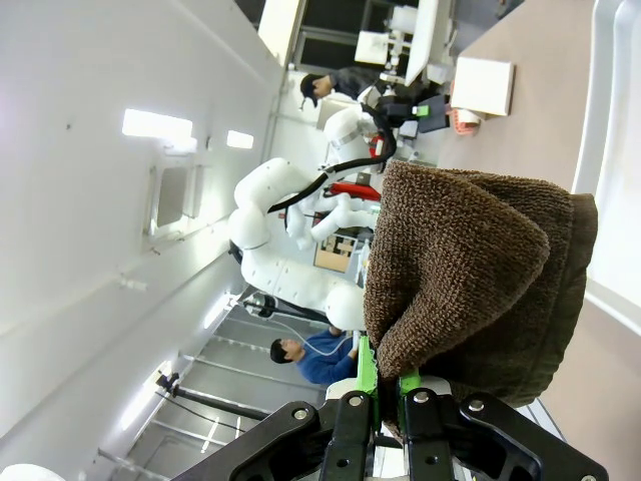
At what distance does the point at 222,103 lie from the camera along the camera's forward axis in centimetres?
371.0

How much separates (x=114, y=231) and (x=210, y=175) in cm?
173.1

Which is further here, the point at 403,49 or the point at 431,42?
the point at 403,49

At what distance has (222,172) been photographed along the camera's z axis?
4.24 metres

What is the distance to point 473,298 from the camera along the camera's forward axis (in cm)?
9.4

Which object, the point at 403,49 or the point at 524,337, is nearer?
the point at 524,337

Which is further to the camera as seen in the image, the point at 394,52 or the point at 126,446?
the point at 394,52

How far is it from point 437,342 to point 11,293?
6.893 feet

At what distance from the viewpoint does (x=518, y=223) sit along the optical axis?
0.09 m

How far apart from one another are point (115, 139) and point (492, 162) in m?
2.30

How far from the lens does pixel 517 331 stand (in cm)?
11.3

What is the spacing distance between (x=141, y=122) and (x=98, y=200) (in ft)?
2.23

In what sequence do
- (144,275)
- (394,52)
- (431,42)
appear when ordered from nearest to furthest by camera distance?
(431,42) < (144,275) < (394,52)

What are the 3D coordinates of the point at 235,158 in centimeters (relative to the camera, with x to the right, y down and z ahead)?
(-102.8, -120.5, 458.6)

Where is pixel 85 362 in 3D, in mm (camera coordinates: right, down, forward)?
(-1657, 801, 2203)

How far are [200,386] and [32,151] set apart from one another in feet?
10.43

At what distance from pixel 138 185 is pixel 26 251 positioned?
1.16 meters

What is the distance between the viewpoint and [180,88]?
2758mm

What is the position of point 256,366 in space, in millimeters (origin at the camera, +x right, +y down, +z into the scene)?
(-718, 1421, 4347)

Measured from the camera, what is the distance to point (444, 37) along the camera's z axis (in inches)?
58.93

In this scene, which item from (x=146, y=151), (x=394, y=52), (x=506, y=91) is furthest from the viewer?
(x=394, y=52)

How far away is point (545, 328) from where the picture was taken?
0.366 ft

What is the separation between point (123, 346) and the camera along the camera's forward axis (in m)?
2.74
